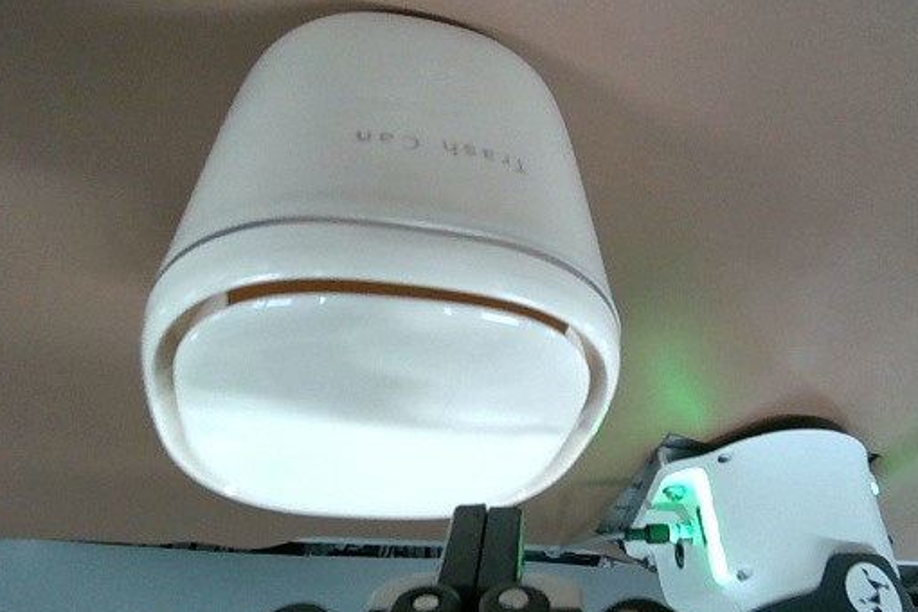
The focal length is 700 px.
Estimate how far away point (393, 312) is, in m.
0.160
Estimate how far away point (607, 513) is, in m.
0.574
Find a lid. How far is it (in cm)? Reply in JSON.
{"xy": [346, 404], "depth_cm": 18.3}
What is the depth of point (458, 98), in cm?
20.6
